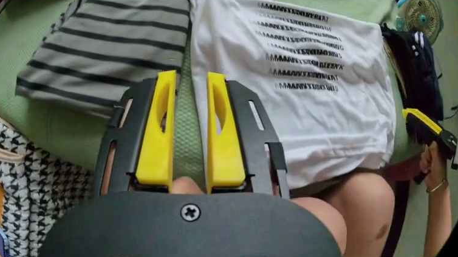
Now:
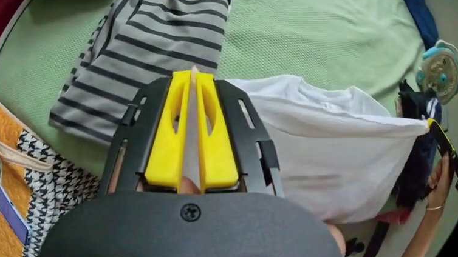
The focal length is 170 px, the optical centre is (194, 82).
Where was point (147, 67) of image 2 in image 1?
[116, 22]
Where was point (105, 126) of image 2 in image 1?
[74, 84]
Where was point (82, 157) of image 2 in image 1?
[52, 134]
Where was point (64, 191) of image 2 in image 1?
[40, 191]
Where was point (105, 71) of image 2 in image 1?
[75, 30]
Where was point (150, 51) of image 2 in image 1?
[120, 9]
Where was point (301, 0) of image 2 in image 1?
out of view
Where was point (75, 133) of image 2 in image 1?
[41, 97]
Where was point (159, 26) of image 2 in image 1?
out of view
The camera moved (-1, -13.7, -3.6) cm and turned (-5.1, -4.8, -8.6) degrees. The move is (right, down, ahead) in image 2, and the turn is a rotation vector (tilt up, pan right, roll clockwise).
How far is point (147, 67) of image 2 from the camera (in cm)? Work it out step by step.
Match in image 1: (116, 22)
Lens distortion: too large to triangulate
Depth ≈ 34.2 cm
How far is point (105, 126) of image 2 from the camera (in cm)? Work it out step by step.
Match in image 1: (74, 84)
Lens distortion: too large to triangulate
Depth ≈ 30.4 cm
